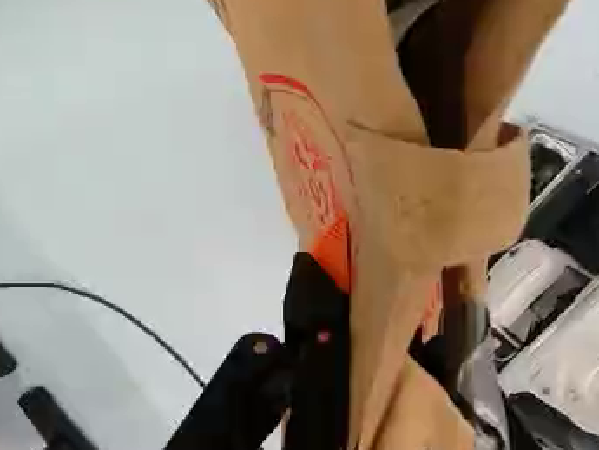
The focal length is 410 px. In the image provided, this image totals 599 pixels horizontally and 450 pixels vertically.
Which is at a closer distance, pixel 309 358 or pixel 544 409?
pixel 309 358

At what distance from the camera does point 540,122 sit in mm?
954

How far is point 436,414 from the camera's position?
10.9 cm

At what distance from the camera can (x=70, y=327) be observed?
1.313 meters

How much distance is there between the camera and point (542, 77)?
92.3 cm

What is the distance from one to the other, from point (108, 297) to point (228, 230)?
402 millimetres

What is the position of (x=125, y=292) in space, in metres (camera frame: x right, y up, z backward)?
(-0.474, -0.178, -1.252)

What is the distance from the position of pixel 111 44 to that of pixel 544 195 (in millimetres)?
993

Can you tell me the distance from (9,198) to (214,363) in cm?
71.0

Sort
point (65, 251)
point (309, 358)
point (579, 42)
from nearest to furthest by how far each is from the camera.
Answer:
point (309, 358), point (579, 42), point (65, 251)

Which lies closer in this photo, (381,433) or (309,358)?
(381,433)

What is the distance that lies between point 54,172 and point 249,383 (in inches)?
46.08

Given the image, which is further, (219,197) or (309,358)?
(219,197)

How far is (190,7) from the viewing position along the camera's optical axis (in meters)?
0.918

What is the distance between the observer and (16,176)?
1.126m

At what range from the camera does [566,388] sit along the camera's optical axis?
1.914ft

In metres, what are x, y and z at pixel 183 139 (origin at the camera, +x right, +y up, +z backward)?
(-0.285, 0.216, -1.053)

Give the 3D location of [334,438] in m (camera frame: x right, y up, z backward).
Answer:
(0.009, -0.051, -0.108)

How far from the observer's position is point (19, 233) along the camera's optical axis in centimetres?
119.4

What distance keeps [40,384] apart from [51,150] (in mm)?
748

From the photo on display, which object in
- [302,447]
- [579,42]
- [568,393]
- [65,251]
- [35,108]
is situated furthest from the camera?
[65,251]

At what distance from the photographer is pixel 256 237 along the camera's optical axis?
3.783 feet

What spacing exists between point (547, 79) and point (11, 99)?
130.2 centimetres
